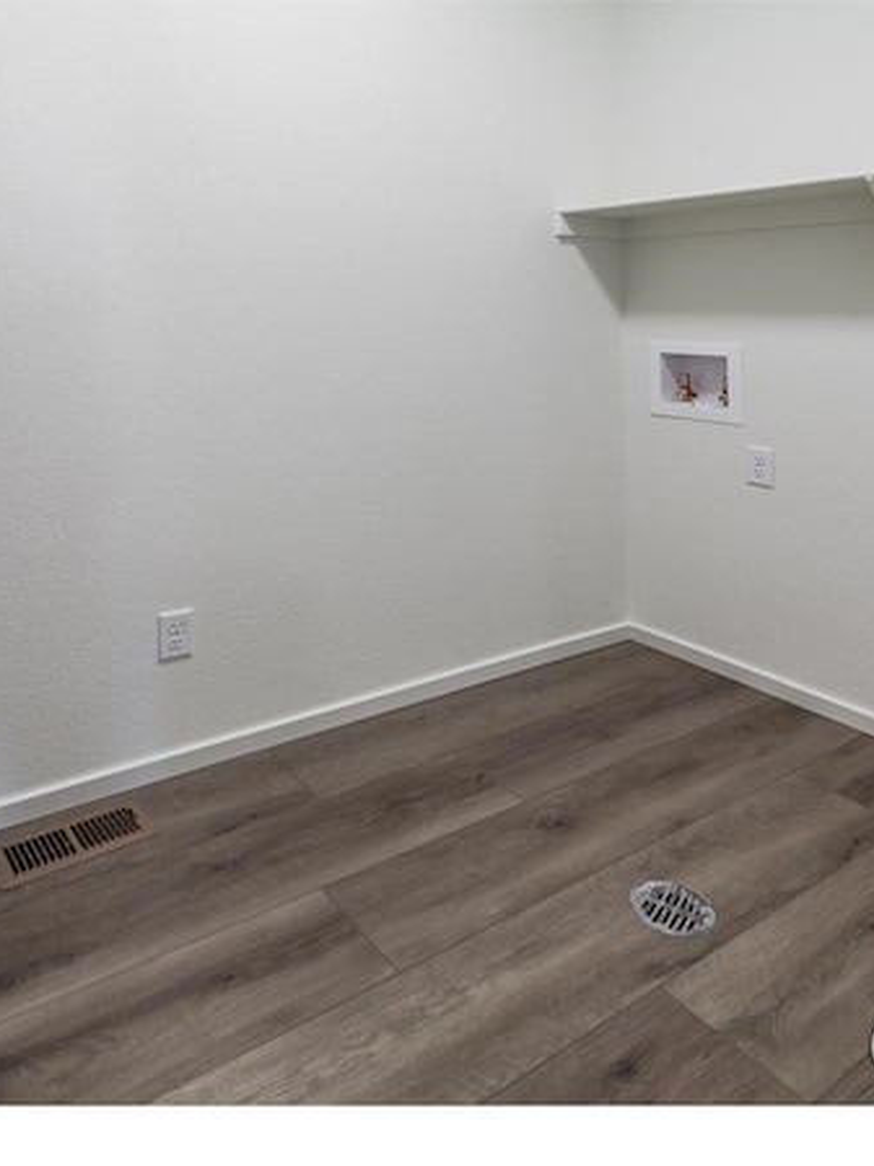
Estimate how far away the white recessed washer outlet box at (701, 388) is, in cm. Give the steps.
Edges: (650, 383), (740, 383)
Real size ≈ 27.4 cm
Size in the image = 740 - 650 = 90 px
Focal length ≈ 900 px
Depth = focal length × real size / size in the image = 900 × 27.4 / 90 = 274.0 cm
